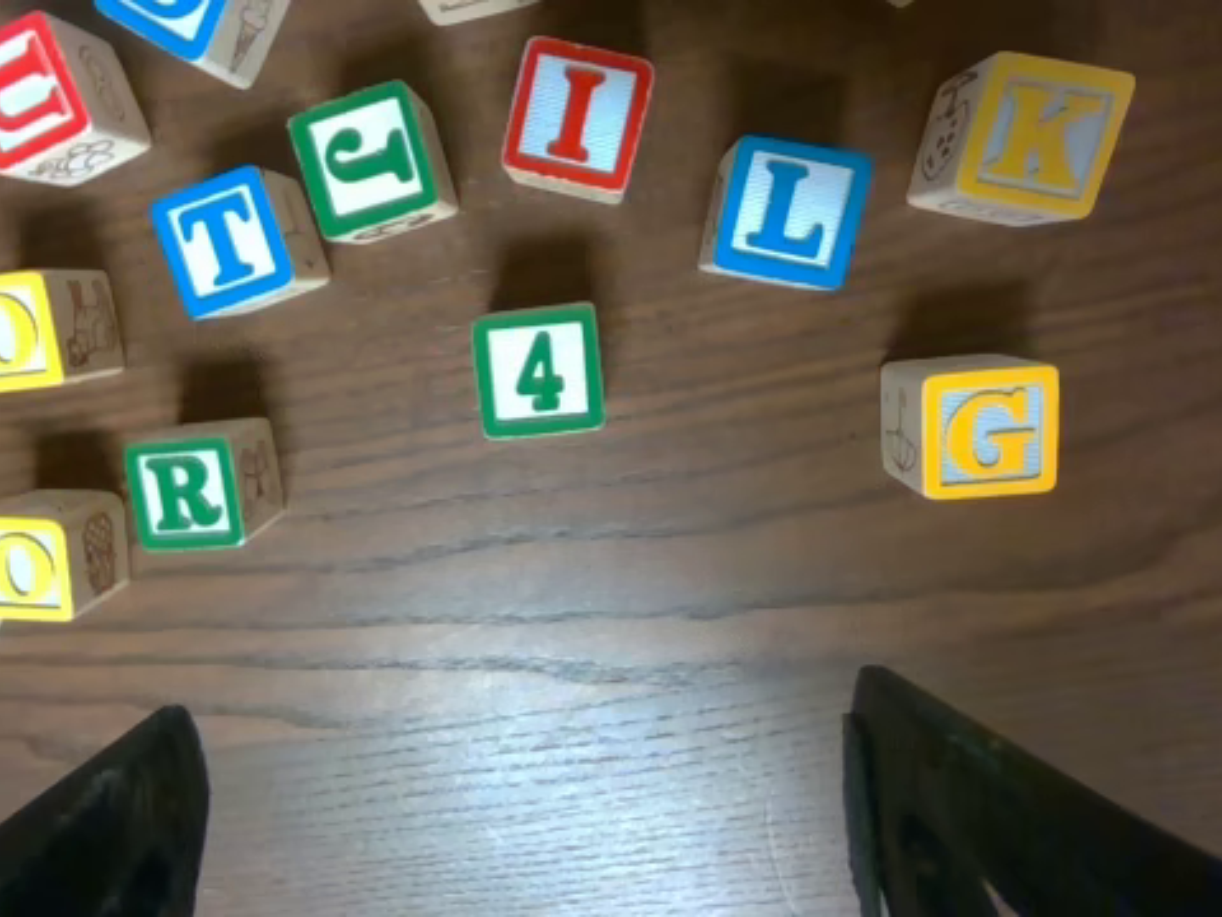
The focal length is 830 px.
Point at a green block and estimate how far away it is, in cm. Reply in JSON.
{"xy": [540, 383], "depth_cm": 20.1}
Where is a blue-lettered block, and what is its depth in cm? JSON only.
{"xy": [790, 194], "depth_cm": 18.5}
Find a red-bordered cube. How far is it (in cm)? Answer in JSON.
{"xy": [586, 85], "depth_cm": 18.6}
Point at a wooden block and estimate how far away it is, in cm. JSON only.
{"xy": [1027, 115], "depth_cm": 17.6}
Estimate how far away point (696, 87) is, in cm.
21.1
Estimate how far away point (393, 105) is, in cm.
19.1
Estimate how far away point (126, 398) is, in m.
0.246
